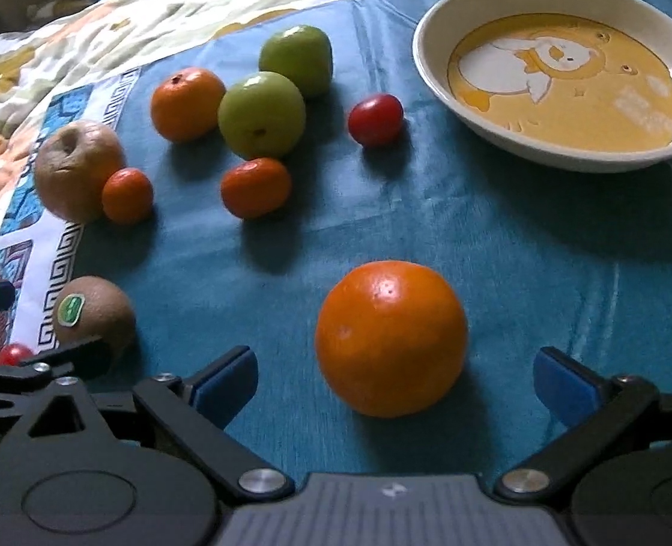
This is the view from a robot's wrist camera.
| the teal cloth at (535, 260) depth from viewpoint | 20 centimeters |
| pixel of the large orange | (391, 339) |
